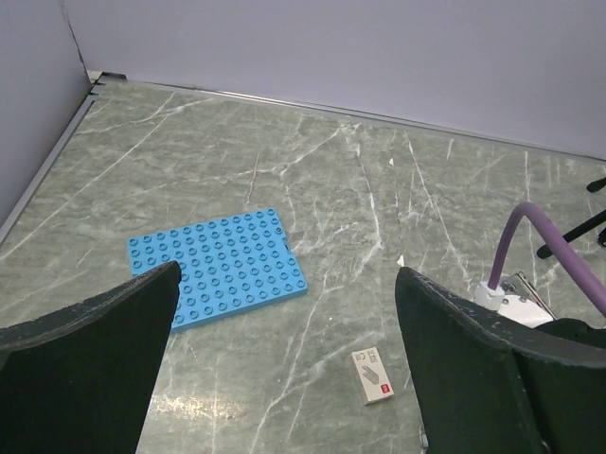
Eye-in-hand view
Q: side-to-side offset of the box at x=372, y=375 from fingertips
(Unit: millimeters)
A: Right 82 mm
Q: Estimate the camera's range to the box at x=372, y=375. (Unit: millimeters)
A: Roughly 402 mm
